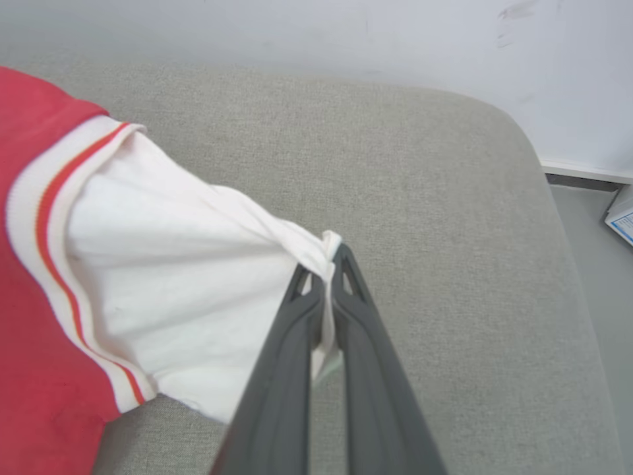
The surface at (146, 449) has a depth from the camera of 188 mm.
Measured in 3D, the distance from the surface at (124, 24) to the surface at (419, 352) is 588 mm.
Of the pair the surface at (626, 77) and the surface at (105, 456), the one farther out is the surface at (626, 77).
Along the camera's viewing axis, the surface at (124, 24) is 466 mm out.
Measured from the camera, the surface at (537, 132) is 615 mm away.
